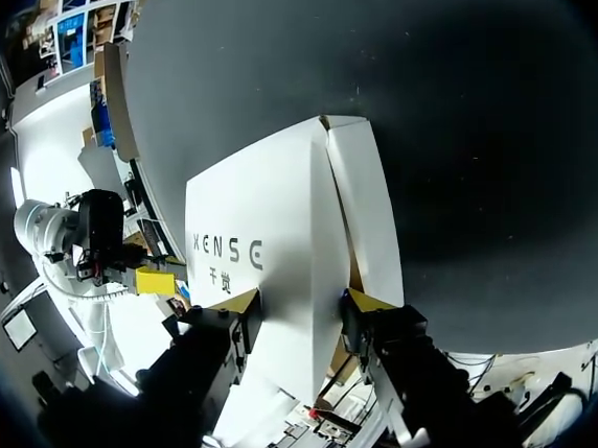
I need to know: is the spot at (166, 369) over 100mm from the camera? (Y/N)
N
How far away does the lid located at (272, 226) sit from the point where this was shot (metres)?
0.108
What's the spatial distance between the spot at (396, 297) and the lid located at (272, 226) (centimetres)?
9.0
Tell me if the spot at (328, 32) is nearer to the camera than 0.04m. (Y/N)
N
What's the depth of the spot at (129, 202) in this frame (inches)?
42.9
